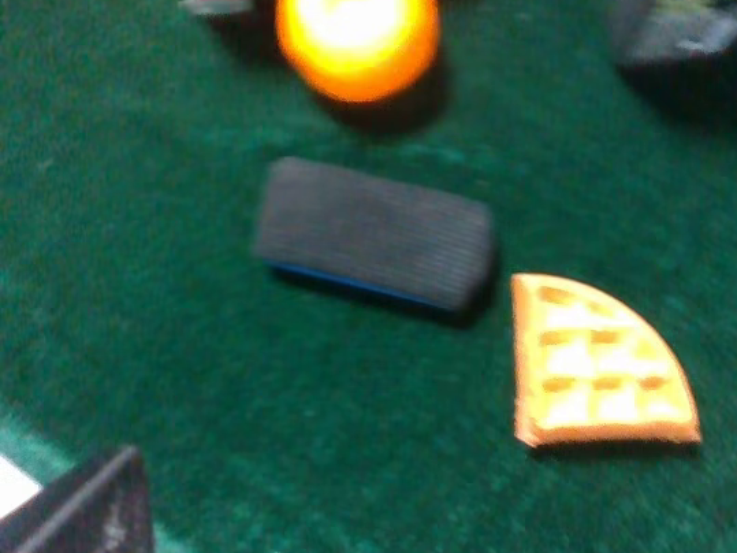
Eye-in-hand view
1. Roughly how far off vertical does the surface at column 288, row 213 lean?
84°
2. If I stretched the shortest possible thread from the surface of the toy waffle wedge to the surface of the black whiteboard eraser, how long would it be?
0.5in
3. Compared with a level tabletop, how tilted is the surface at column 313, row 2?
9°
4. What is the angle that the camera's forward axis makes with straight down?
11°
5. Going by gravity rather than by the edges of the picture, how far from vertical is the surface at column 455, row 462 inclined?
90°
